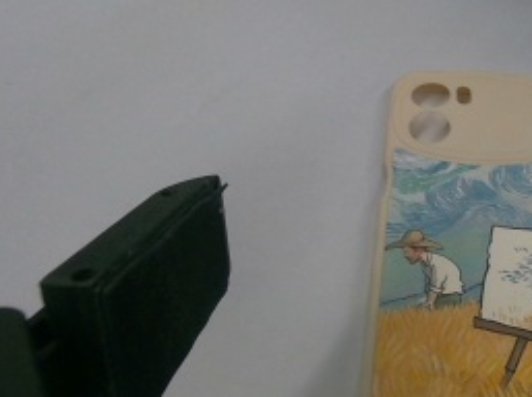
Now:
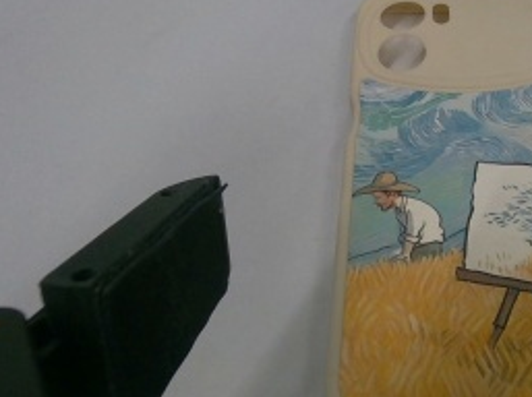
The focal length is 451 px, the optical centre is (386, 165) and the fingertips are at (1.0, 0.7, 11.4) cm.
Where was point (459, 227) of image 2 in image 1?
[477, 282]
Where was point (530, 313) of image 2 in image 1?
out of view
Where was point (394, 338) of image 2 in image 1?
[418, 375]
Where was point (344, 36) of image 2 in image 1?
[378, 109]
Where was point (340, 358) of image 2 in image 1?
[371, 391]
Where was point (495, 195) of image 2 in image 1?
[508, 255]
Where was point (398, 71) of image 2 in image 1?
[426, 143]
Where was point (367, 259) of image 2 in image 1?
[396, 305]
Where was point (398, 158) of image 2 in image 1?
[425, 218]
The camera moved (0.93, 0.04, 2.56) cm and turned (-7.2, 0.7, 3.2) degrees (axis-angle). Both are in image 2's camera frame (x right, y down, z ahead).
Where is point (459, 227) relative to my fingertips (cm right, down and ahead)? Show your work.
Match in image 1: (477, 282)
Lens distortion: small
Corrected for the turn = (477, 282) rotated by (7.2, -0.7, -3.2) degrees = (474, 218)
Disparity in x = 474 - 459 = 15 px
Pixels from centre = 474 - 386 = 88 px
Depth = (focal length * move right - pixels from centre * move ahead) / disparity = (451 * 0.93 - 88 * 2.56) / 15 = (419.43 - 225.28) / 15 = 194.15 / 15 = 12.9 cm
Right of the camera = (x - centre x) * depth / focal length = (459 - 386) * 12.9 / 451 = 2.1 cm
Down from the camera = (y - centre y) * depth / focal length = (227 - 165) * 12.9 / 451 = 1.8 cm
From the fingertips = (right, down, depth) - fingertips = (2.1, 1.8, 12.9) - (1.0, 0.7, 11.4) = (1.1, 1.1, 1.5) cm
Between the fingers? maybe
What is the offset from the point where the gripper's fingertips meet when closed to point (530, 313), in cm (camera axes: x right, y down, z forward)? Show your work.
Match in image 1: out of view, so can't triangulate
Depth: about 12.2 cm
Right of the camera = (x - centre x) * depth / focal length = (530 - 386) * 12.2 / 451 = 3.9 cm
Down from the camera = (y - centre y) * depth / focal length = (313 - 165) * 12.2 / 451 = 4.0 cm
From the fingertips = (right, down, depth) - fingertips = (3.9, 4.0, 12.2) - (1.0, 0.7, 11.4) = (2.9, 3.3, 0.8) cm
Between the fingers? no
